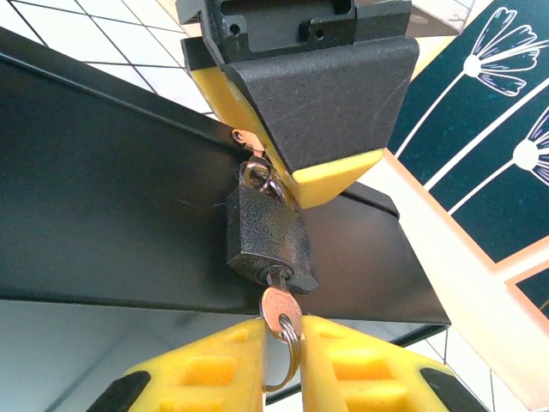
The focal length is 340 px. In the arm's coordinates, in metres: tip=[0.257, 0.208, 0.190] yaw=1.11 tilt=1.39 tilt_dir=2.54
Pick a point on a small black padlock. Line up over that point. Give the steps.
Small black padlock: at (266, 236)
Where the gripper would land: (281, 334)
Error right in the picture: about -0.010 m
Error up in the picture: about 0.029 m
Picture right, in the arm's axes = (cos(yaw), sin(yaw)) = (cos(1.11), sin(1.11)) = (0.445, 0.896)
Picture up, in the arm's axes = (-sin(yaw), cos(yaw)) = (-0.896, 0.445)
Move = error right * picture right + error up * picture up = -0.010 * (0.445, 0.896) + 0.029 * (-0.896, 0.445) = (-0.030, 0.004) m
Goal = tip + move = (0.257, 0.208) + (-0.030, 0.004) = (0.227, 0.212) m
Length of the move = sqrt((-0.030)^2 + 0.004^2) = 0.030 m
Lined up before moving (within 0.02 m)? 0.030 >= 0.02, so no
